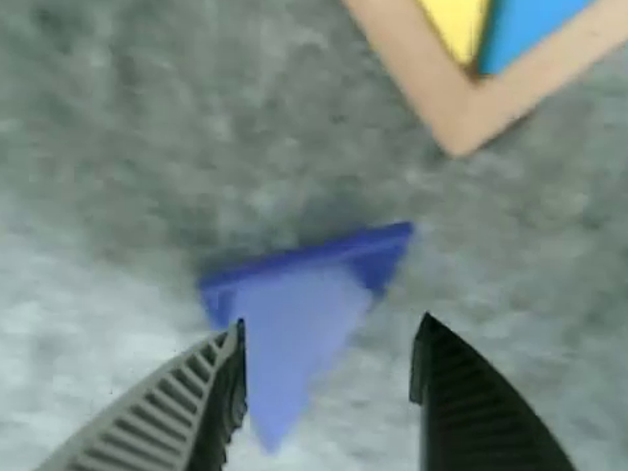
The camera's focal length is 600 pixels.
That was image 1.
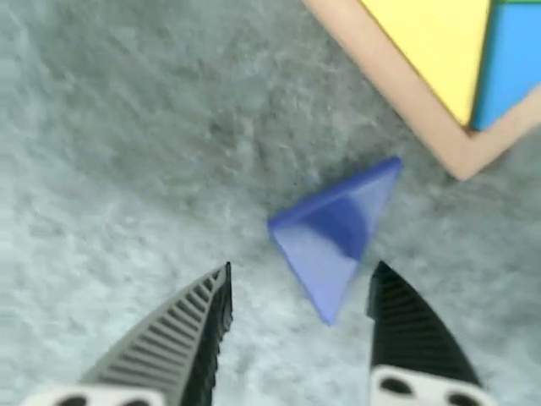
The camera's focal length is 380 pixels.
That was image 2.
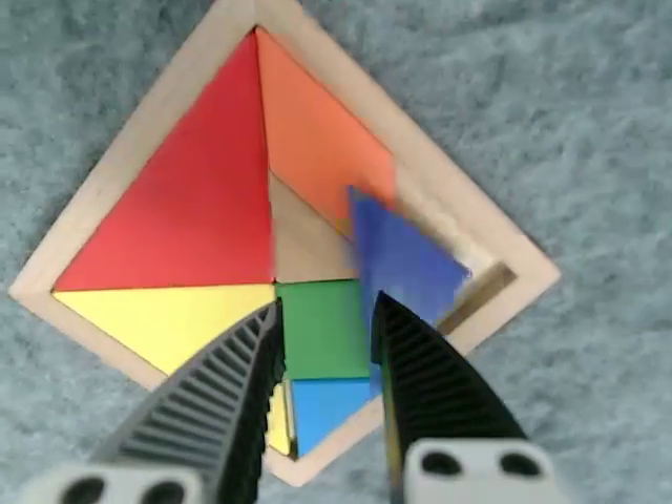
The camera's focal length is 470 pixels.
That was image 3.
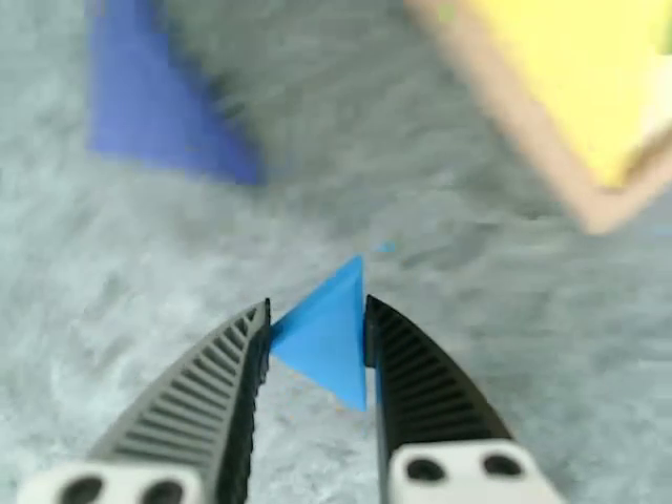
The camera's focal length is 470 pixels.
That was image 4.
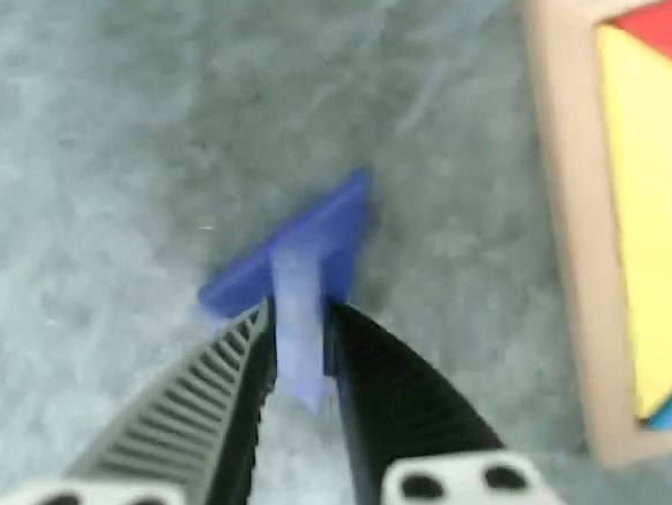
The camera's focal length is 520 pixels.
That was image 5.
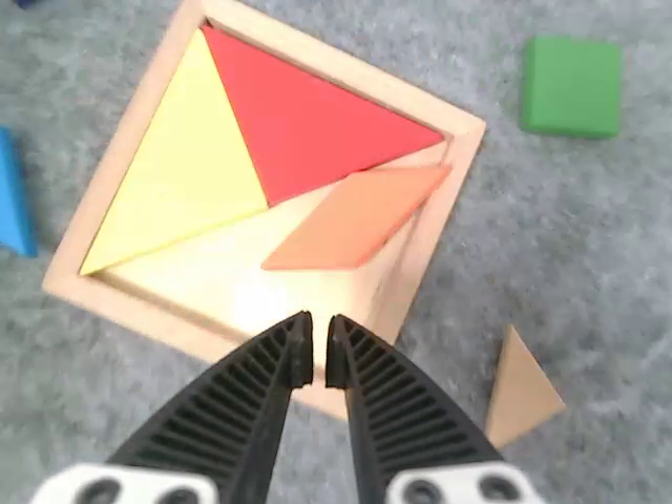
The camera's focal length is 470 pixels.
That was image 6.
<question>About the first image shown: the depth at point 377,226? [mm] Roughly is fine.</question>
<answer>Estimated at 135 millimetres.</answer>
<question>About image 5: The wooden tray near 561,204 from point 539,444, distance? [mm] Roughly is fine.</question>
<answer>Just about 67 millimetres.</answer>
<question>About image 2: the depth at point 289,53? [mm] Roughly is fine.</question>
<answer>Roughly 118 millimetres from the viewpoint.</answer>
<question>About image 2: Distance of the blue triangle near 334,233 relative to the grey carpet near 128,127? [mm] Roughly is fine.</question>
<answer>~78 millimetres</answer>
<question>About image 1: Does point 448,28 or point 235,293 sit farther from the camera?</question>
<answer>point 235,293</answer>
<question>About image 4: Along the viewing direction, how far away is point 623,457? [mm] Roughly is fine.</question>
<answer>206 millimetres from the camera.</answer>
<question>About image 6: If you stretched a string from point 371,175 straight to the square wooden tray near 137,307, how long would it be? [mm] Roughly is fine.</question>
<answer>Close to 96 millimetres.</answer>
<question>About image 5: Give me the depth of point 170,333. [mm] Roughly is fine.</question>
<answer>About 122 millimetres from the camera.</answer>
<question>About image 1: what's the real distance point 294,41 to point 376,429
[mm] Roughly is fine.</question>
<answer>approx 104 millimetres</answer>
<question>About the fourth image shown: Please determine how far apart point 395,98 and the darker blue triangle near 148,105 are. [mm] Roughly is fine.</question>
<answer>It comes to 67 millimetres.</answer>
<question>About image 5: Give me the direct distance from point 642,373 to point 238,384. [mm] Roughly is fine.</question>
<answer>It's about 98 millimetres.</answer>
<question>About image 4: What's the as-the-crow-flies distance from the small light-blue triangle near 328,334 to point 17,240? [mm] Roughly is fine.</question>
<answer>About 104 millimetres apart.</answer>
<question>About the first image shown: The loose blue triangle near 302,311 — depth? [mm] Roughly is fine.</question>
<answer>The depth is 140 millimetres.</answer>
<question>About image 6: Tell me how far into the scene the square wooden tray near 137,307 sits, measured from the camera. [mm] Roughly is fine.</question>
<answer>168 millimetres, roughly.</answer>
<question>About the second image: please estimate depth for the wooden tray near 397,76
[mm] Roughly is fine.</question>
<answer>It's 116 millimetres away.</answer>
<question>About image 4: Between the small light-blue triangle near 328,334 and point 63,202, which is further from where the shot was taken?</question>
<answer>That would be point 63,202.</answer>
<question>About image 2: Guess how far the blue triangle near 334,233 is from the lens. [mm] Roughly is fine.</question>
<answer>132 millimetres.</answer>
